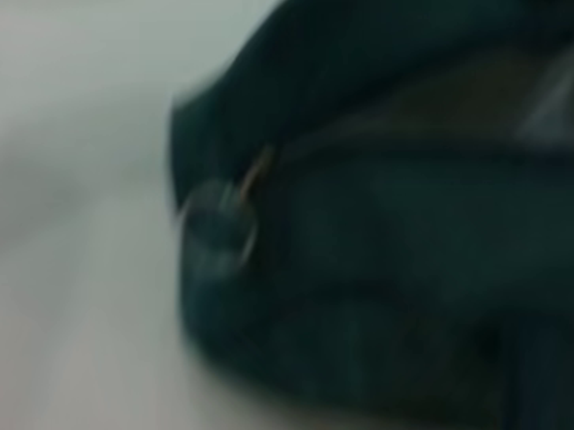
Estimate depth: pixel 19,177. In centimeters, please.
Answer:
44.1 centimeters
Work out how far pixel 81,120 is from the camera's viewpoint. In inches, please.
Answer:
18.9 inches
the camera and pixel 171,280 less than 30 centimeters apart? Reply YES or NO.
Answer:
NO
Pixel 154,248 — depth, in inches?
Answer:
17.2 inches
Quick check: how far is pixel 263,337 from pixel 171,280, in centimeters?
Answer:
9.0 centimeters
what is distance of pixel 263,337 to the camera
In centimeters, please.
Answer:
35.0 centimeters
